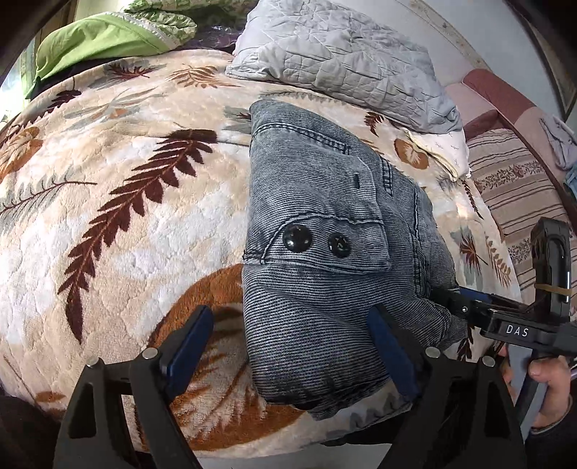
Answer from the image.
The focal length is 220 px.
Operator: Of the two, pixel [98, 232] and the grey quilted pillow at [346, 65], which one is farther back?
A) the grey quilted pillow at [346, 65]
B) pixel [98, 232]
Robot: A
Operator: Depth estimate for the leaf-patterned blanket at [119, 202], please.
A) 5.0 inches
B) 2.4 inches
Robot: A
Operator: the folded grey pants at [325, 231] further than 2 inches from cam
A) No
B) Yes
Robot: B
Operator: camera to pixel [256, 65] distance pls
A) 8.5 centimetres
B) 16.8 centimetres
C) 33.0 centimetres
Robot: C
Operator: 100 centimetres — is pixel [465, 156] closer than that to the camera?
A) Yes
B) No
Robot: A
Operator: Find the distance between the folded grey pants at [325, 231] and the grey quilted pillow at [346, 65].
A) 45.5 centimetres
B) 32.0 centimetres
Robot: A
